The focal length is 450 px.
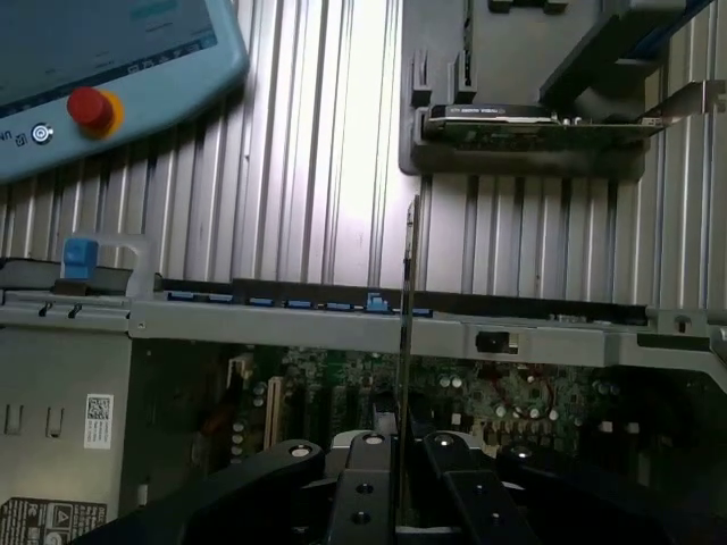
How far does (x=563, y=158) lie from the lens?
36.9cm

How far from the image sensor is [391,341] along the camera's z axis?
0.21 meters

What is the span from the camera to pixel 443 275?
37.8 cm

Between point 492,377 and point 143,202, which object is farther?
point 143,202

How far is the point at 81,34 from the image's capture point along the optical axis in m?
0.36

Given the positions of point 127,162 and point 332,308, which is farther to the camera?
point 127,162

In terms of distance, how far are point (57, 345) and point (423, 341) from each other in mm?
176

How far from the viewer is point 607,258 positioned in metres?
0.38

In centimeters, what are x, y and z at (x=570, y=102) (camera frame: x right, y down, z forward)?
(17.4, -14.6, 37.0)

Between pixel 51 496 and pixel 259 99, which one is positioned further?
pixel 259 99

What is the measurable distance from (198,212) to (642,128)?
1.128 ft

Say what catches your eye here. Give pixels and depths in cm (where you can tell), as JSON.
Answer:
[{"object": "ram", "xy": [407, 295]}, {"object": "case wall", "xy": [342, 323], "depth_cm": 20.8}, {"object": "teach pendant", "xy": [103, 68], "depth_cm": 35.3}]

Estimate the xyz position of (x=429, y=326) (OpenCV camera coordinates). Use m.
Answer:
(0.031, 0.023, 0.208)

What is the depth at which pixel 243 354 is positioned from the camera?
14.02 inches

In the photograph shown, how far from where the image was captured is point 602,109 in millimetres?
371

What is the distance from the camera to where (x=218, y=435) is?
1.119 ft

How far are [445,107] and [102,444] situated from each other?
0.28 m

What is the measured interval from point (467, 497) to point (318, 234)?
31.2 cm
